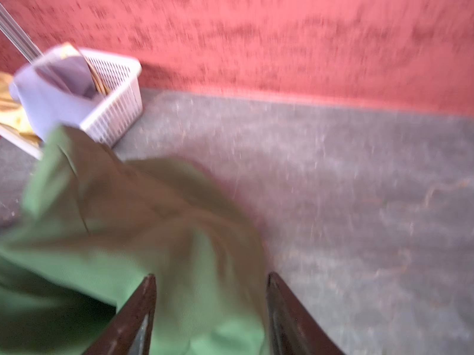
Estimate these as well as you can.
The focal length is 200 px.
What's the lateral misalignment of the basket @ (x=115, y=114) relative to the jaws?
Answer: left by 7.8 in
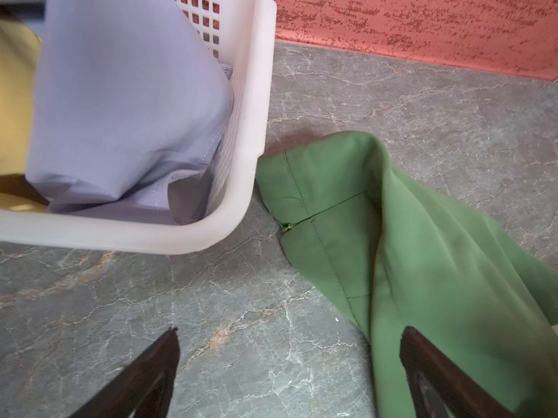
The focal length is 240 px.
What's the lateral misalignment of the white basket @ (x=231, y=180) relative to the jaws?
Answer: left by 1.3 in
